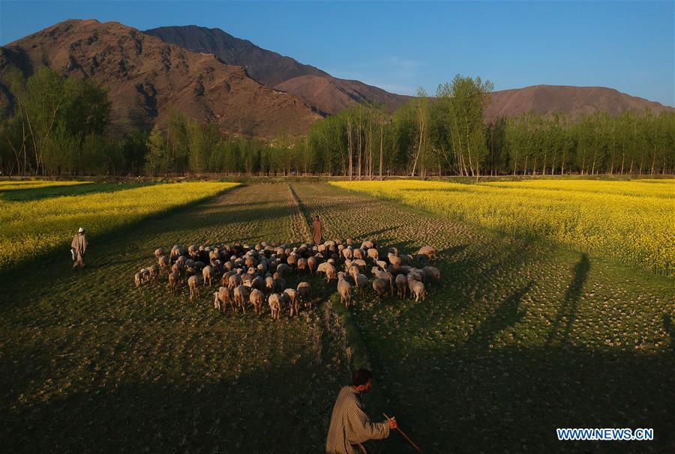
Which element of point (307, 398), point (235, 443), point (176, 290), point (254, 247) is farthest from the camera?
point (254, 247)

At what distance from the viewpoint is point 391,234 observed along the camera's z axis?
742 inches

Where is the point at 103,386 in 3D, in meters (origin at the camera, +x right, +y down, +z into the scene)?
(-3.82, 2.62, 6.15)

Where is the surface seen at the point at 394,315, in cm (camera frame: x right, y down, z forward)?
(138, 212, 905)

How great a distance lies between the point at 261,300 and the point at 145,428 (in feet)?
14.2

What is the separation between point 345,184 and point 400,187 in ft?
50.1

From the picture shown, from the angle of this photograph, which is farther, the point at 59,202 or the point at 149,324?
the point at 59,202

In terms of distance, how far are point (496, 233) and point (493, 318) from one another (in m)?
11.7

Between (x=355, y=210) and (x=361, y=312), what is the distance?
787 inches

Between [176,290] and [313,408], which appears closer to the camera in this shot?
[313,408]

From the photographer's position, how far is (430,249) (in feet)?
44.0

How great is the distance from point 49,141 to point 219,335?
8046cm

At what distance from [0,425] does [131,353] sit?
7.01ft

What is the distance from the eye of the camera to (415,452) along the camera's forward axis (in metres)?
4.80

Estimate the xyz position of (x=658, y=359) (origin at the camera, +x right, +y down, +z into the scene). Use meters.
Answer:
(5.75, 2.37, 6.72)

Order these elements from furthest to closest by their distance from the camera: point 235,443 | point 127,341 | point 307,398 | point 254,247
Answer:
point 254,247
point 127,341
point 307,398
point 235,443

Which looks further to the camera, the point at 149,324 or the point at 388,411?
the point at 149,324

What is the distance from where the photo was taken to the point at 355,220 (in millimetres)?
23438

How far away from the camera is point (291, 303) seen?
9.21 metres

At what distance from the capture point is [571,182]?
5194 cm

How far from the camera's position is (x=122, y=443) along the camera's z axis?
487cm

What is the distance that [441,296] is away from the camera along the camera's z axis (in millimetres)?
10250

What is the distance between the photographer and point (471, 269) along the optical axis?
12.7 m
